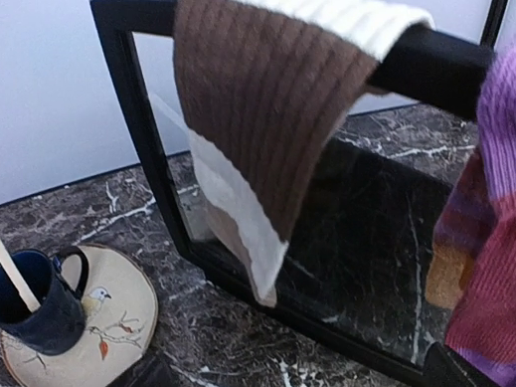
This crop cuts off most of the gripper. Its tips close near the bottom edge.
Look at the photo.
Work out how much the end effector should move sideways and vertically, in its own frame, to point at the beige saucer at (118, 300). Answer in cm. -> Left by 19.5 cm, down by 16.5 cm.
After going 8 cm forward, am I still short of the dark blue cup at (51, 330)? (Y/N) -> Y.
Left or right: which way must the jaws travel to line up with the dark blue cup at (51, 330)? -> Left.
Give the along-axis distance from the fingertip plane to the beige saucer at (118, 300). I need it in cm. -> Around 19.5 cm.
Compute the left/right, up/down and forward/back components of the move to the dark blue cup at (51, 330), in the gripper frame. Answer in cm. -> Left by 22.9 cm, down by 13.8 cm, forward by 11.2 cm.
